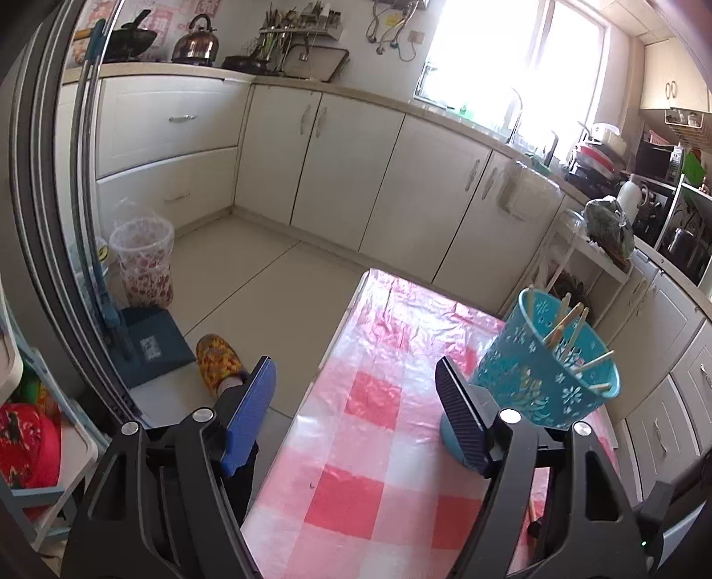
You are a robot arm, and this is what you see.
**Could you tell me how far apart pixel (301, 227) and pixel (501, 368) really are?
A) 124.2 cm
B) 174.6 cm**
A)

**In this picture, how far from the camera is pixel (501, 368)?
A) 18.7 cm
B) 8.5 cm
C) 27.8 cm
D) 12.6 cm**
A)

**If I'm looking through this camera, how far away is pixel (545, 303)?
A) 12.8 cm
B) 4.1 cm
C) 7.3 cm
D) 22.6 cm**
D)

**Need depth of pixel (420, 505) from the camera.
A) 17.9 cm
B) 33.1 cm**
A)

